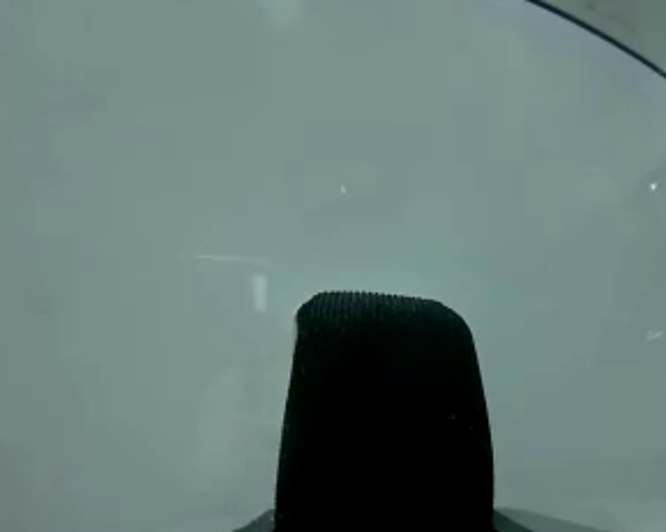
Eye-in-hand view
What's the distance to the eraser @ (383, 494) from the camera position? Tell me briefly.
Estimated at 0.077 m.

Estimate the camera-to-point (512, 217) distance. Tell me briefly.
About 0.154 m.

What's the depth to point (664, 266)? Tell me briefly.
That's 0.165 m.

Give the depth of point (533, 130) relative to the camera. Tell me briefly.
Depth: 0.193 m.

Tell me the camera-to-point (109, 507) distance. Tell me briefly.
I'd estimate 0.081 m.

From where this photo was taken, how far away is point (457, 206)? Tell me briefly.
I'd say 0.150 m.

